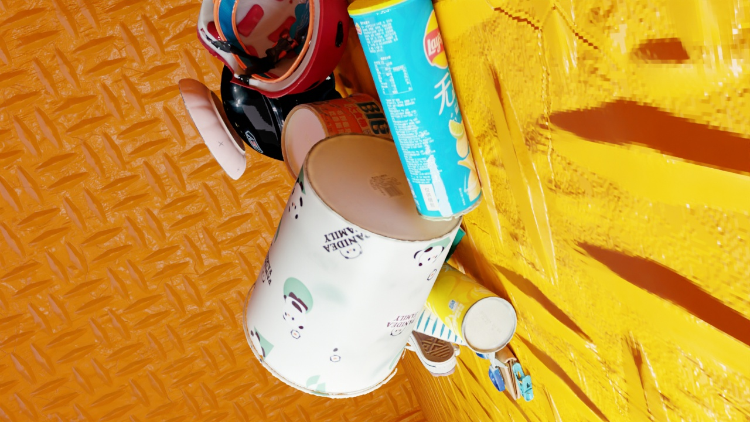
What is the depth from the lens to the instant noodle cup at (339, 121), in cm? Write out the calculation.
Edges: (281, 147), (381, 107)
Real size across the view ≈ 16.4 cm
Apparent size = √((381 - 281)² + (147 - 107)²) = 108 px
Focal length ≈ 540 px
Depth = focal length × real size / apparent size = 540 × 16.4 / 108 = 82.0 cm
